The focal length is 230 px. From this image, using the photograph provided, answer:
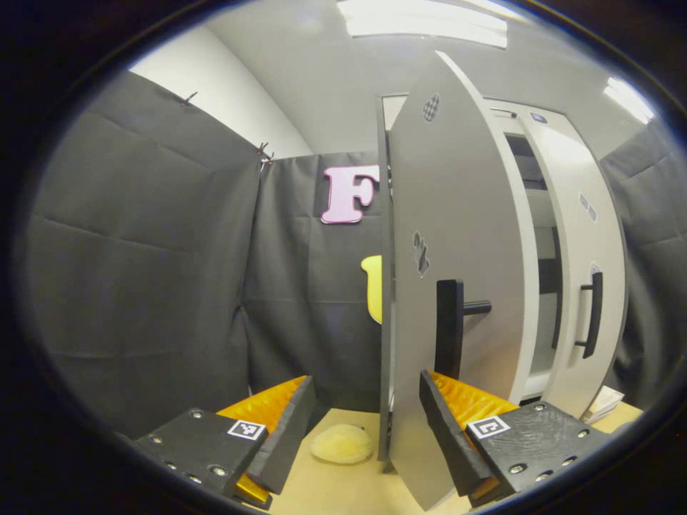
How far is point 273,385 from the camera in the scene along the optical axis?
86.9cm

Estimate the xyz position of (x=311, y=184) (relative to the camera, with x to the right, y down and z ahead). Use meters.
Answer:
(-0.170, -0.426, 1.125)

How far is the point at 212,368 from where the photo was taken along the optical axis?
0.706 meters

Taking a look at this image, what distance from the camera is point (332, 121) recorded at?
2382mm

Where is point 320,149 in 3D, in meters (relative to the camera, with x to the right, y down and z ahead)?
(-0.365, -1.808, 3.021)

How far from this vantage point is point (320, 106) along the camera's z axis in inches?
83.23

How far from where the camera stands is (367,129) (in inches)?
98.88

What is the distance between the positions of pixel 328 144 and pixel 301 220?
96.72 inches

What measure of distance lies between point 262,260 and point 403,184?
0.828 m

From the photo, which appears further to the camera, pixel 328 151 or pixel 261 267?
pixel 328 151

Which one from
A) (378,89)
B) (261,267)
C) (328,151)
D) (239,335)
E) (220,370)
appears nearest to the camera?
(220,370)

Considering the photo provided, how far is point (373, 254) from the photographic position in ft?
3.140

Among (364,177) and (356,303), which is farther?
(364,177)

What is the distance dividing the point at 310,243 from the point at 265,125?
5.865 feet

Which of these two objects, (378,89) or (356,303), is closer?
(356,303)

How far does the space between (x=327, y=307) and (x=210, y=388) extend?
65.4cm

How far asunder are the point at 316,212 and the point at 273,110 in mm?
1948

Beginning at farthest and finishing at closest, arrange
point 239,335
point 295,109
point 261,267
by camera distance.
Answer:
1. point 295,109
2. point 261,267
3. point 239,335

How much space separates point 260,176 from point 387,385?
127.6cm

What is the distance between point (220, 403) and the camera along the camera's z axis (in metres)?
0.666

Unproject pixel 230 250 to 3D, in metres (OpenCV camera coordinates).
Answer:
(-0.516, -0.036, 0.957)

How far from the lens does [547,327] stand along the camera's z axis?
46.0 cm

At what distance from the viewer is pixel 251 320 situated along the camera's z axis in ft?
3.080
